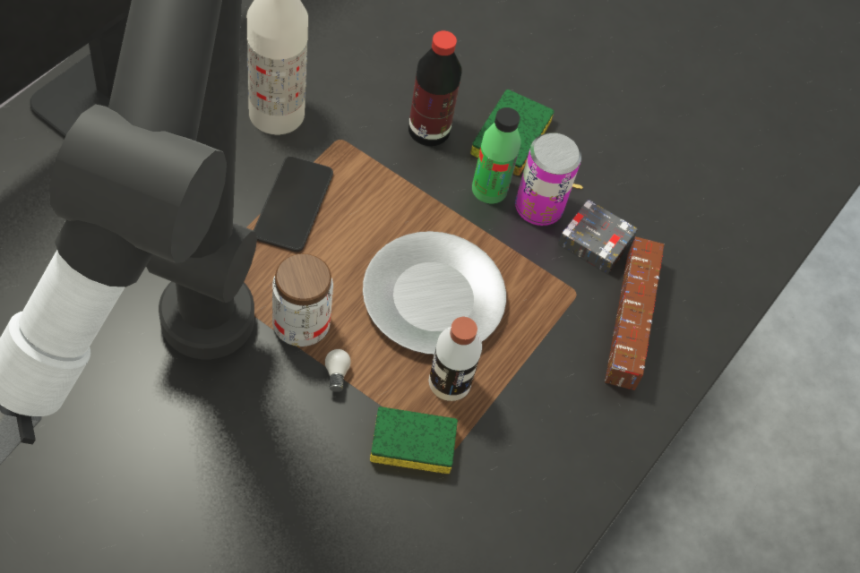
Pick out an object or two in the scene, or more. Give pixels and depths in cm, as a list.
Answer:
- jar (302,300): 143.8 cm
- sponge (414,440): 145.2 cm

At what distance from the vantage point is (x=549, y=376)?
1546 millimetres

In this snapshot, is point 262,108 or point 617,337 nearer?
point 617,337

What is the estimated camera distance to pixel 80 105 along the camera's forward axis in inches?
65.99

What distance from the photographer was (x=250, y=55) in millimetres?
1594

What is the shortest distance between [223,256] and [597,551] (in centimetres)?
107.8

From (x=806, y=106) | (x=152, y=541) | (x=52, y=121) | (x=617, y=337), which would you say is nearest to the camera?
(x=152, y=541)

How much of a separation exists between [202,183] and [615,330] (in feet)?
2.644

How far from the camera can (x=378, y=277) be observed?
5.186 feet

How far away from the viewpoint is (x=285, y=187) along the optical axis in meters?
1.643

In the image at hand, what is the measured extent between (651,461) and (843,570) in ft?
2.914

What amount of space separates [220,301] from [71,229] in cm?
55.8

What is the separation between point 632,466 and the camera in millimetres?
1494

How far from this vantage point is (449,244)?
1618 millimetres

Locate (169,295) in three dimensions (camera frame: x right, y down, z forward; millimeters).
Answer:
(-313, 11, 1507)

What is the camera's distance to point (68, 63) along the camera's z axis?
172.5cm

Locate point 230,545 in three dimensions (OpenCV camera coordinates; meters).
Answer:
(-0.221, 0.288, 1.388)

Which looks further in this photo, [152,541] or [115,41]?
[115,41]
